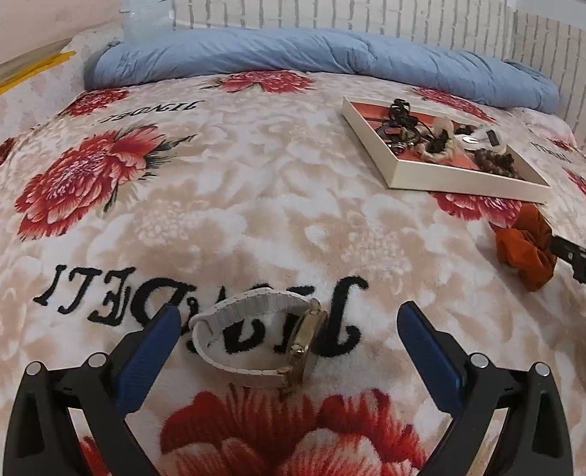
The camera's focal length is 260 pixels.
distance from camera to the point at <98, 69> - 59.7 cm
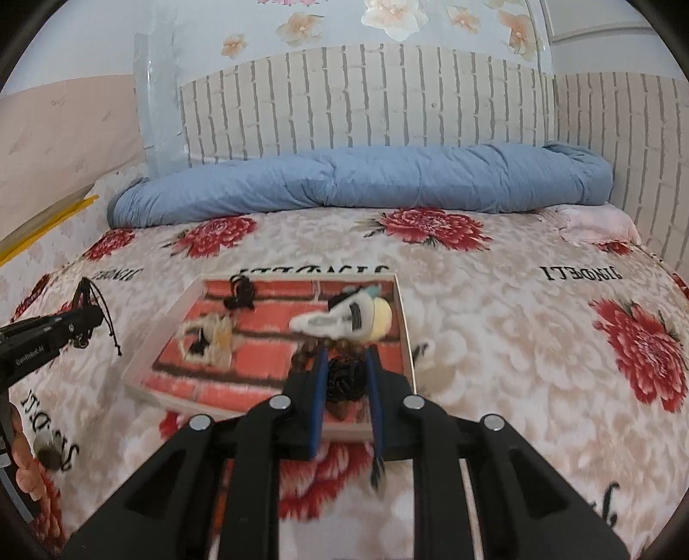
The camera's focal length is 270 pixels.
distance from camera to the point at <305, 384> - 8.8 cm
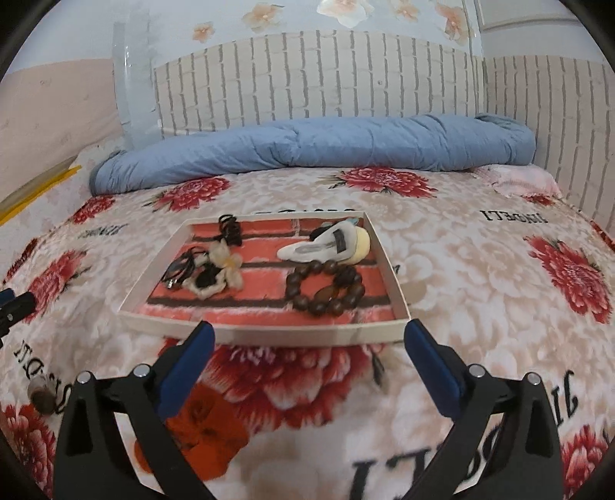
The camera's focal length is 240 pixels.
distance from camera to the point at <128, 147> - 99.1 cm
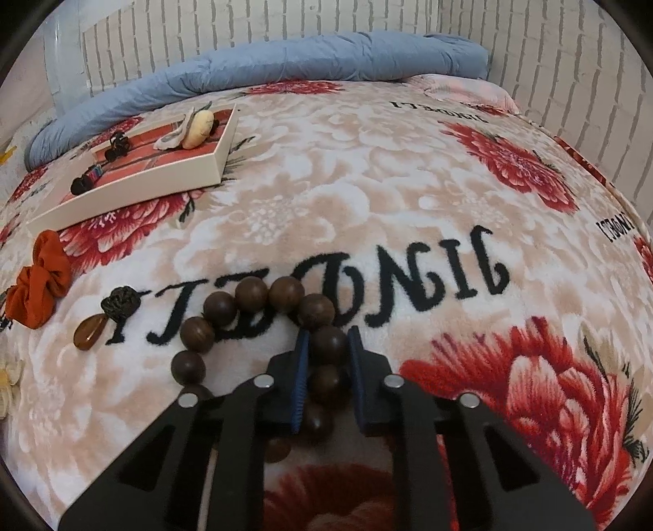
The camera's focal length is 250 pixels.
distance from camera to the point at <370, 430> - 6.4 cm
